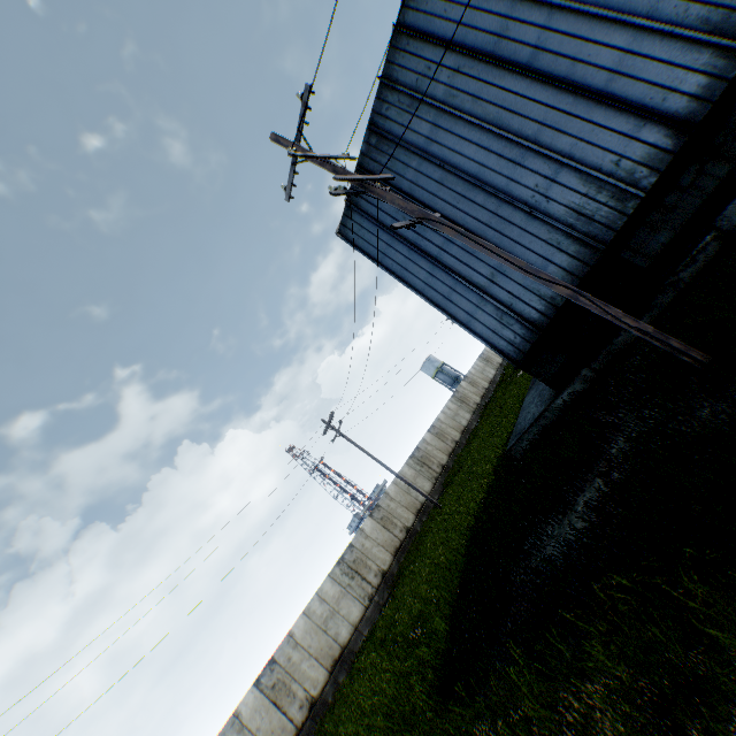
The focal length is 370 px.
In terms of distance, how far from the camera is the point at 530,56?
10.0m

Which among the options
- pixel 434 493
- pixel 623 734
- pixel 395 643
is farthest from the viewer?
pixel 434 493

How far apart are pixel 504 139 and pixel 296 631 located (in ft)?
77.7

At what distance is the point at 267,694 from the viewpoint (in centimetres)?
1722

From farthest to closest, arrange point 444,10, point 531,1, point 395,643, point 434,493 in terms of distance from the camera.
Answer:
point 434,493 → point 395,643 → point 444,10 → point 531,1

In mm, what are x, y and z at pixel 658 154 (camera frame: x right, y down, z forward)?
(7003, -5145, 8875)

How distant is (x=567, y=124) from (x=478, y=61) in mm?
3420

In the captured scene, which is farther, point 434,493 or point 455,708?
point 434,493

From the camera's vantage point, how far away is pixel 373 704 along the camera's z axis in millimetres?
11164

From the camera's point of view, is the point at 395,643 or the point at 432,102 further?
the point at 395,643

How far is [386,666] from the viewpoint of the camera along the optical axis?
1230 cm

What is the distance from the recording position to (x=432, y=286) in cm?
1402

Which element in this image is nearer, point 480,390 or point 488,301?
point 488,301

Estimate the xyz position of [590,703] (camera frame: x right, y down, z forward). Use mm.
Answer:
(2546, 3836, 4211)

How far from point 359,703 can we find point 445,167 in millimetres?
18712

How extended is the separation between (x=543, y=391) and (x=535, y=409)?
3.70 ft

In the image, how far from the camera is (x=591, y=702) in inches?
175

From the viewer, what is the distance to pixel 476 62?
10938 mm

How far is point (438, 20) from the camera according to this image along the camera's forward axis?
11.3 m

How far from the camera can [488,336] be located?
13.1 meters

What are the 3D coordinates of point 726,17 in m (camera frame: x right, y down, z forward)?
(7.43, -7.26, 7.63)

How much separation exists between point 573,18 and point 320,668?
26748 mm

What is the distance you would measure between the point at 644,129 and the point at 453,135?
5273 mm
